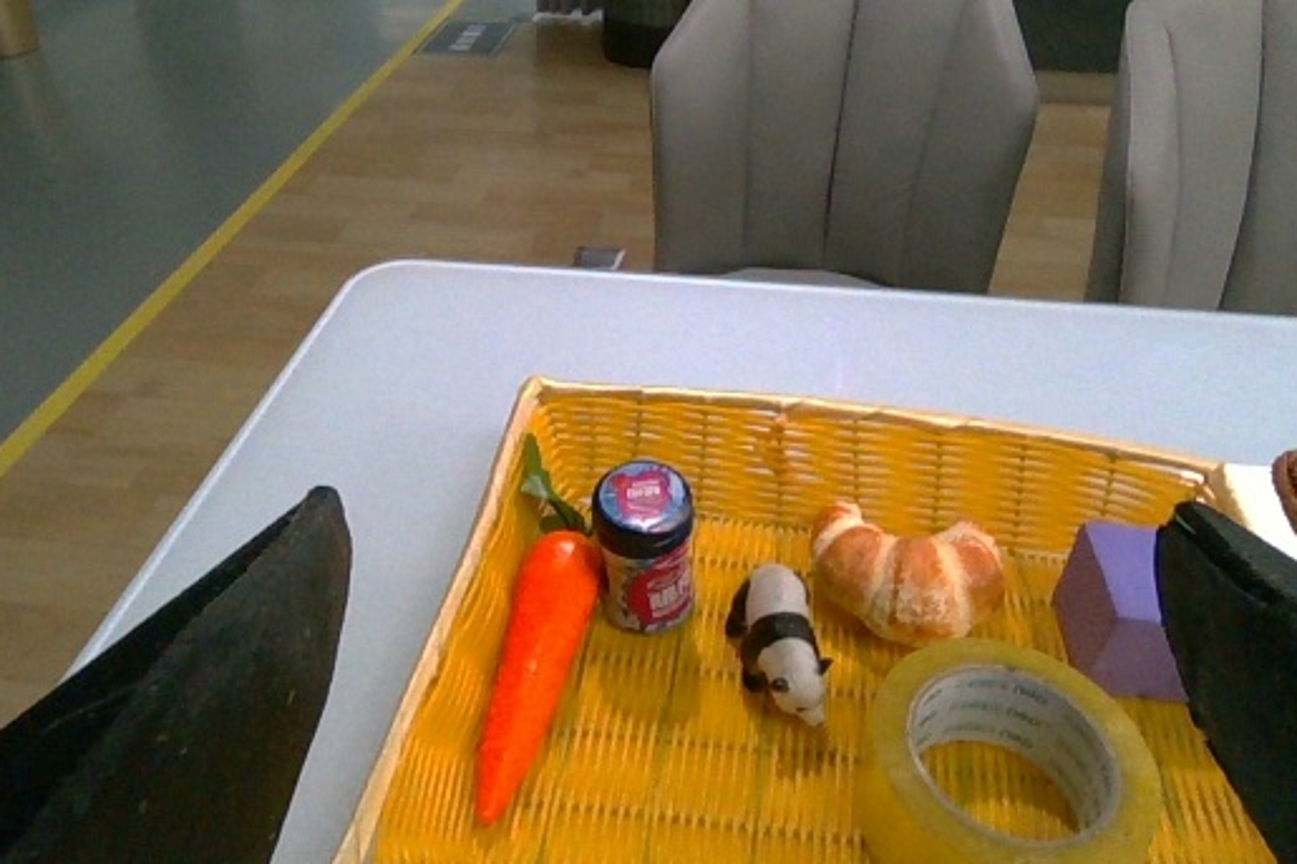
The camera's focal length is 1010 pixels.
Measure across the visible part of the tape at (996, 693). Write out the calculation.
Physical size: about 11.4 cm
Opposite edges: (857, 774), (1157, 774)
Apparent size = 1157 - 857 = 300 px
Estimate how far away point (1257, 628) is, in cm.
8.4
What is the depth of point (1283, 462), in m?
0.525
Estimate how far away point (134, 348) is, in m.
1.988
